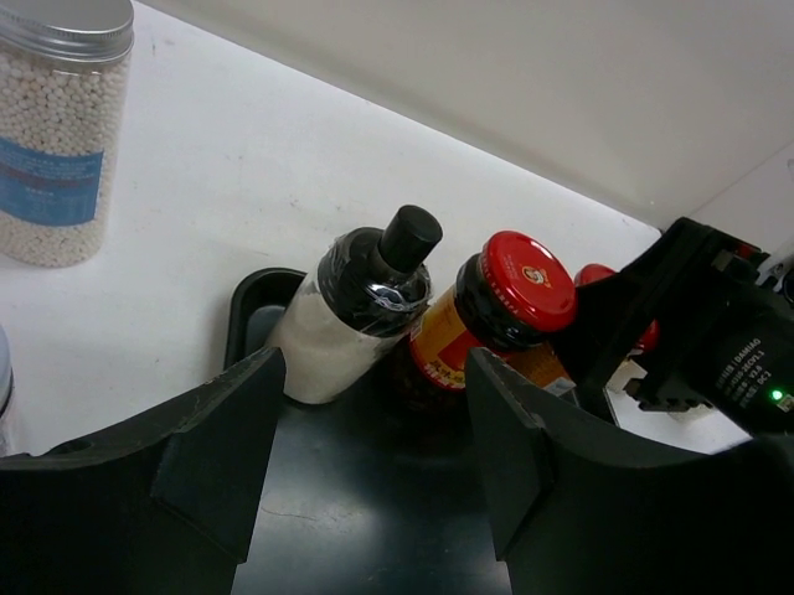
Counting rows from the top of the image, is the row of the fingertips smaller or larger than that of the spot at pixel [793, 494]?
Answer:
The row number is smaller for the fingertips.
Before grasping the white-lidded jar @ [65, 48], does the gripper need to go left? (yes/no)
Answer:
Yes.
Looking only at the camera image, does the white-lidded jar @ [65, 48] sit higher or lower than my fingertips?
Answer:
The white-lidded jar @ [65, 48] is higher in the camera image.
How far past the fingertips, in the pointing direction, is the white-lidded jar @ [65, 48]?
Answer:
Around 0.108 metres forward.
